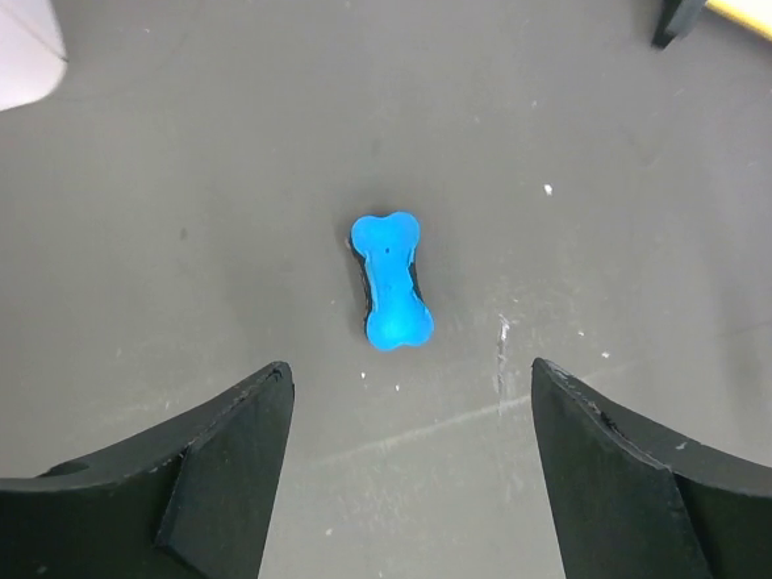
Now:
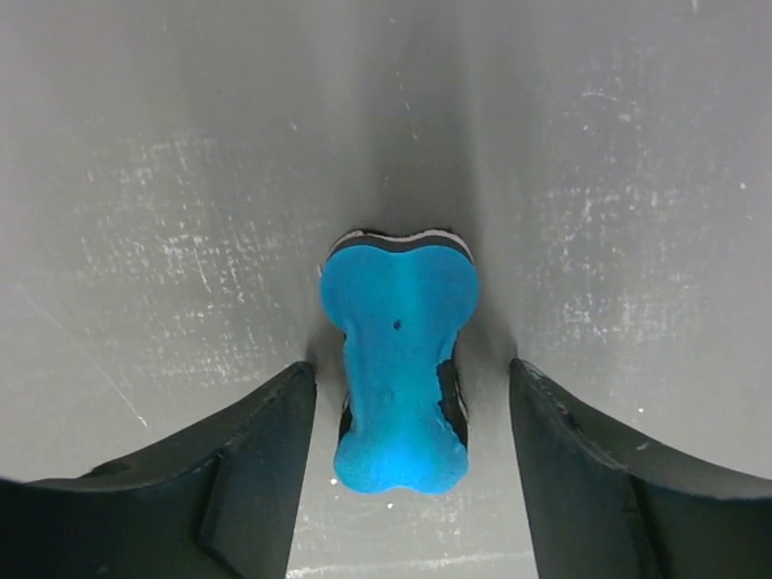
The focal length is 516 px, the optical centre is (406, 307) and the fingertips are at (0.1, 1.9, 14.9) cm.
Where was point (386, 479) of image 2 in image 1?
[394, 338]
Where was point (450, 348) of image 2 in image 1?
[412, 257]
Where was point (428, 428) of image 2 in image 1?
[410, 303]
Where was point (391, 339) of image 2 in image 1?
[385, 258]
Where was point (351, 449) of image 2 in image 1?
[374, 321]
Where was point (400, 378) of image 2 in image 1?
[392, 278]
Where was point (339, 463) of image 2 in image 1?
[369, 330]
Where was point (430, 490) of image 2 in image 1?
[417, 341]
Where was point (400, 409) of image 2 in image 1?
[395, 295]
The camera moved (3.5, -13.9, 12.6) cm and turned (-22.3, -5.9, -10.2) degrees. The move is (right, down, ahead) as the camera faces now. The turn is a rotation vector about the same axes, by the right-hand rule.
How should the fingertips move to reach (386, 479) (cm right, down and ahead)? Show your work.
Match in image 1: (394, 338)
Lens distortion: small
Without the rotation = (394, 338) rotated by (22.3, 5.9, 10.2) degrees = (462, 134)
Shift in y = 134 - 479 = -345 px
Pixels from centre = 134 - 307 = -173 px
Depth = (focal length · move down - pixels from centre · move ahead) / shift = (516 · (-13.9) - (-173) · 12.6) / (-345) = (-7172.4 - (-2179.8)) / (-345) = -4992.6 / (-345) = 14.5 cm
Right of the camera = (x - centre x) · depth / focal length = (386 - 406) · 14.5 / 516 = -0.6 cm
Down from the camera = (y - centre y) · depth / focal length = (479 - 307) · 14.5 / 516 = 4.8 cm
Offset = (right, down, depth) - fingertips = (-0.6, 4.8, 14.5) - (0.1, 1.9, 14.9) = (-0.7, 2.9, -0.4) cm
Between the fingers? maybe
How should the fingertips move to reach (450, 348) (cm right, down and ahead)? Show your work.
Match in image 1: (412, 257)
Lens distortion: small
Without the rotation = (412, 257) rotated by (22.3, 5.9, 10.2) degrees = (500, 42)
Shift in y = 42 - 348 = -306 px
Pixels from centre = 42 - 307 = -265 px
Depth = (focal length · move down - pixels from centre · move ahead) / shift = (516 · (-13.9) - (-265) · 12.6) / (-306) = (-7172.4 - (-3339)) / (-306) = -3833.4 / (-306) = 12.5 cm
Right of the camera = (x - centre x) · depth / focal length = (450 - 406) · 12.5 / 516 = 1.1 cm
Down from the camera = (y - centre y) · depth / focal length = (348 - 307) · 12.5 / 516 = 1.0 cm
Offset = (right, down, depth) - fingertips = (1.1, 1.0, 12.5) - (0.1, 1.9, 14.9) = (1.0, -0.9, -2.4) cm
Between the fingers? no
